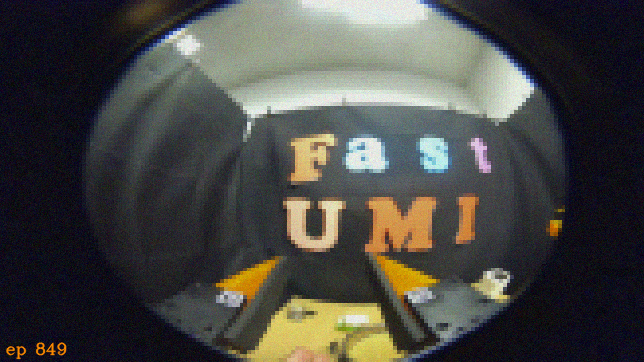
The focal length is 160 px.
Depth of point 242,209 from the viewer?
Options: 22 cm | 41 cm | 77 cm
77 cm
